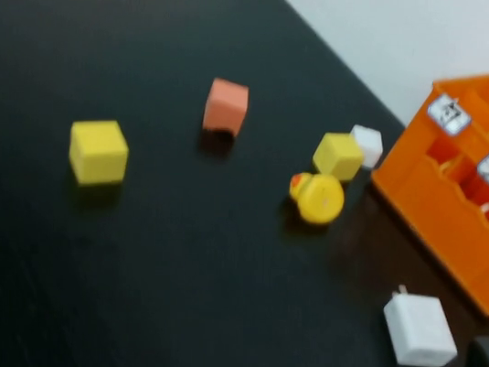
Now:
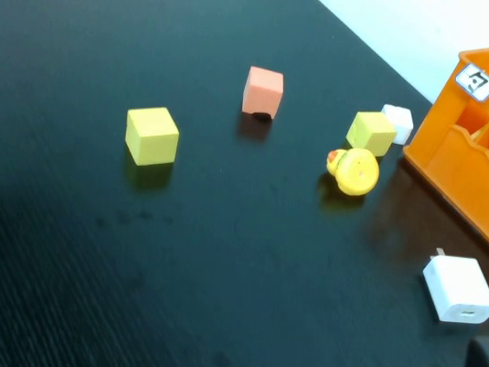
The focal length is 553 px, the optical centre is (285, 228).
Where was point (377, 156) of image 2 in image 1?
[344, 182]
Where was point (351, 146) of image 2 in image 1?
[317, 170]
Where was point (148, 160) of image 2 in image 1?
[93, 179]
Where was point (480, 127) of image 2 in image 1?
[450, 159]
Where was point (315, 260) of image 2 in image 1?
[271, 295]
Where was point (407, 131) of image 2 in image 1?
[376, 155]
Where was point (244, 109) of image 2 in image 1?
[205, 124]
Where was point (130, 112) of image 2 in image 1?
[75, 125]
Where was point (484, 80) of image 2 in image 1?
[457, 113]
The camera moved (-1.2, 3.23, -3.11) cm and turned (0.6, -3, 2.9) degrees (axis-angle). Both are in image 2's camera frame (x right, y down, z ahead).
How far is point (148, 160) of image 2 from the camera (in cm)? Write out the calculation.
Same point in image 1: (93, 179)
Lens distortion: small
Corrected for the turn = (93, 179) rotated by (-0.6, 3, -2.9) degrees = (123, 194)
Parallax in y = 194 - 160 = 34 px
Pixels from centre = 194 - 228 = -34 px
Depth = (focal length × move down - pixels from centre × move ahead) / parallax = (553 × 3.23 - (-34) × (-3.11)) / 34 = (1786.19 - 105.74) / 34 = 1680.45 / 34 = 49.4 cm
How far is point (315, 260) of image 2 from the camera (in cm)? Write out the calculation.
Same point in image 1: (271, 295)
Lens distortion: small
Corrected for the turn = (271, 295) rotated by (-0.6, 3, -2.9) degrees = (304, 301)
Parallax in y = 301 - 260 = 41 px
Pixels from centre = 301 - 228 = 73 px
Depth = (focal length × move down - pixels from centre × move ahead) / parallax = (553 × 3.23 - 73 × (-3.11)) / 41 = (1786.19 - (-227.03)) / 41 = 2013.22 / 41 = 49.1 cm
